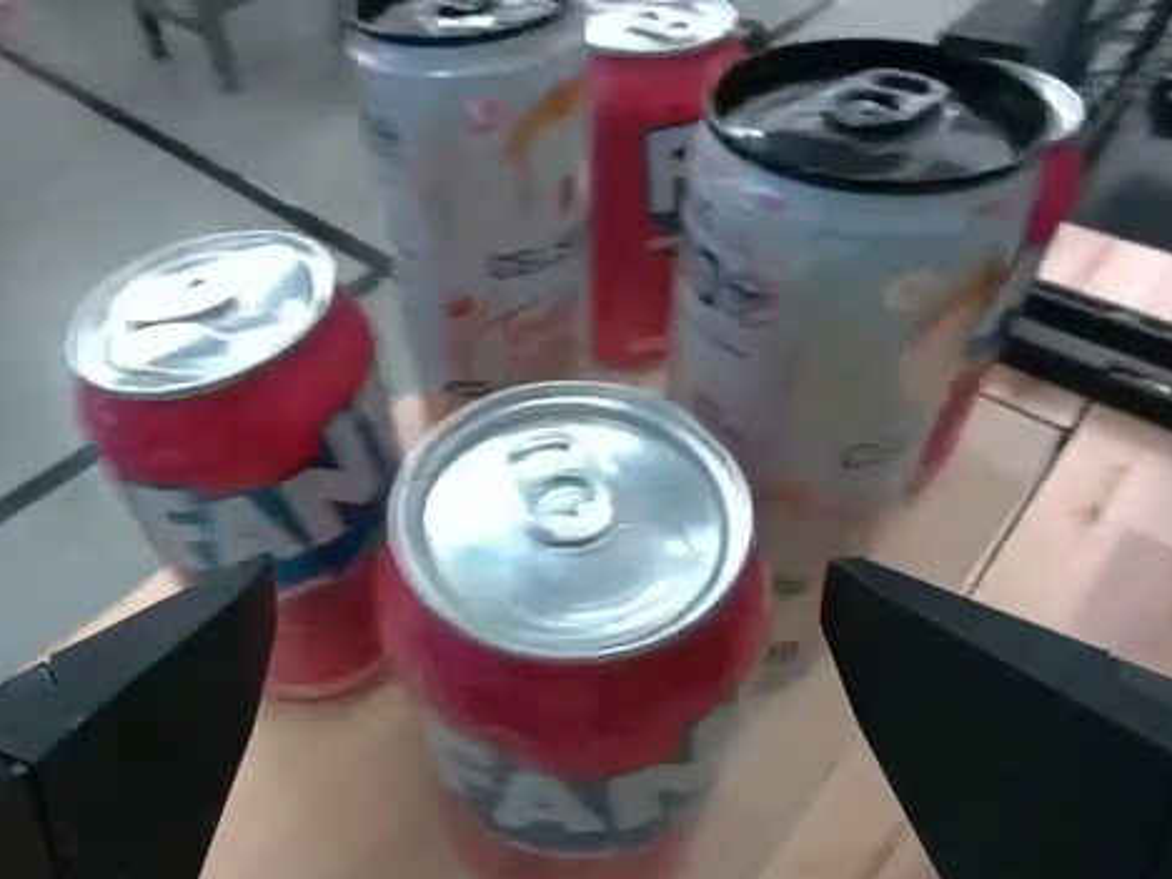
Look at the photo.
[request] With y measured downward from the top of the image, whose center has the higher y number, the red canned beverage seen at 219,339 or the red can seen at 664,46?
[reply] the red canned beverage
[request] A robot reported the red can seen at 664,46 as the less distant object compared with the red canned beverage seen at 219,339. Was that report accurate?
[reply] no
